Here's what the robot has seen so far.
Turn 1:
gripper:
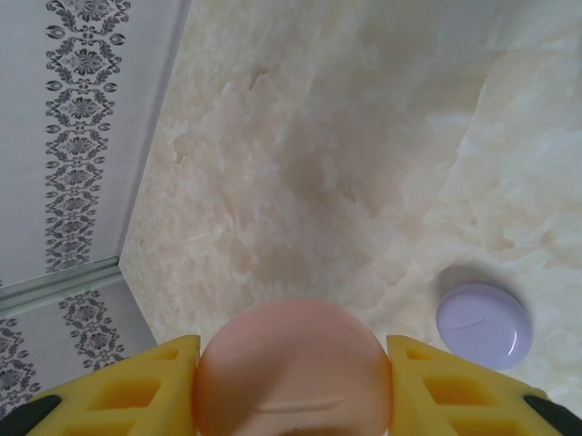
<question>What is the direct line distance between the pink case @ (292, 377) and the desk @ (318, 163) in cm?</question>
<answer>21.0</answer>
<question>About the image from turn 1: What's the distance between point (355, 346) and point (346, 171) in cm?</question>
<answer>18.9</answer>
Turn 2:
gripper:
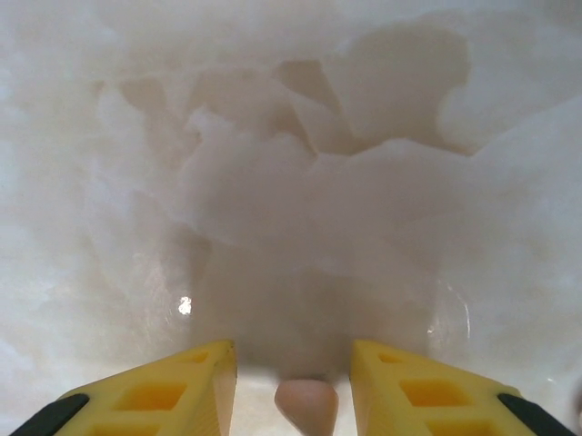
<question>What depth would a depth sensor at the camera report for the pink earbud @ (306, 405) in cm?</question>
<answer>9.6</answer>
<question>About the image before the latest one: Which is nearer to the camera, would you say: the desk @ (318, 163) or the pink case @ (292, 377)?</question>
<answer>pink case</answer>
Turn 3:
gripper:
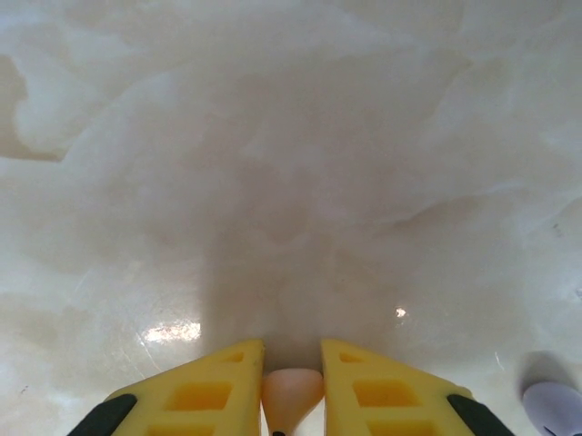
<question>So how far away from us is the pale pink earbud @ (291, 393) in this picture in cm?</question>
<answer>8.7</answer>
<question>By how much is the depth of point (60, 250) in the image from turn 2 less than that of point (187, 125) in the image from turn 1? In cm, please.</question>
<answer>29.4</answer>
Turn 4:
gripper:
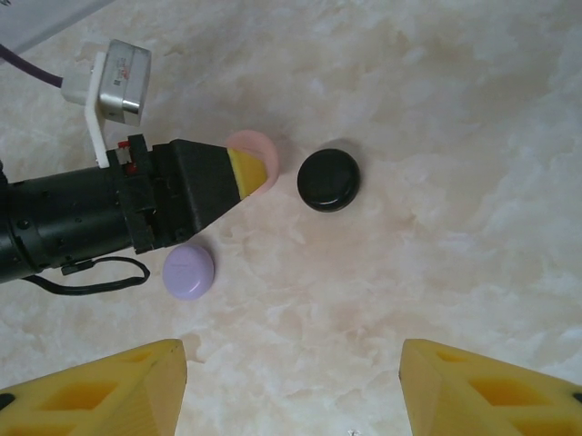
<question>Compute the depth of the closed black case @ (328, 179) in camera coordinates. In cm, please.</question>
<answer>26.6</answer>
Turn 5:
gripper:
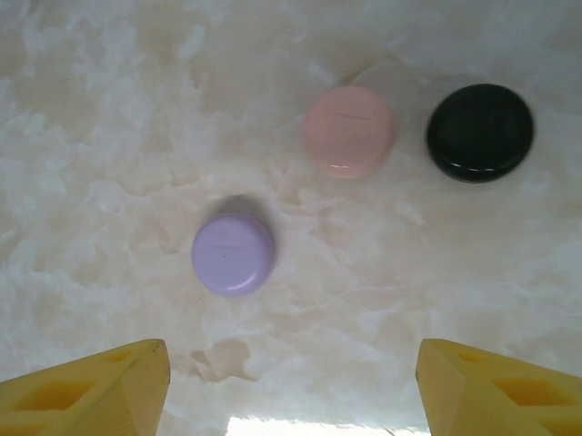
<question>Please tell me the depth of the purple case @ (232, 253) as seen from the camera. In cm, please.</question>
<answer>20.1</answer>
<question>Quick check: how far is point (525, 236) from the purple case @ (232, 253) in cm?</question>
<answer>15.5</answer>
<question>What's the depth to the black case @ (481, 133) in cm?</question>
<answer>17.1</answer>
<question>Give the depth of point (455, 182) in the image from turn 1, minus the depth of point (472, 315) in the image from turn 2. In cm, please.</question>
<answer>11.6</answer>
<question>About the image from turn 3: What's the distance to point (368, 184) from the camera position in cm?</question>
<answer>8.3</answer>
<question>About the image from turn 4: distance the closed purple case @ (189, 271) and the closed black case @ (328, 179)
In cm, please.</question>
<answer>14.1</answer>
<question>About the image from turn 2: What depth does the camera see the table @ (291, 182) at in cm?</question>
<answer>8.3</answer>
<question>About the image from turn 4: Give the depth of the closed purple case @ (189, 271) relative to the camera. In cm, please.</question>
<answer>30.4</answer>
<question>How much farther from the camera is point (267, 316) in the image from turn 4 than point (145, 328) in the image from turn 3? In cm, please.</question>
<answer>19.5</answer>
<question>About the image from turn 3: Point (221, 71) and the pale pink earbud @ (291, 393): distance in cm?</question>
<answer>7.7</answer>
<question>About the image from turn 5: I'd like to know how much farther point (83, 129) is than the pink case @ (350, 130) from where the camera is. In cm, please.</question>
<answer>6.3</answer>
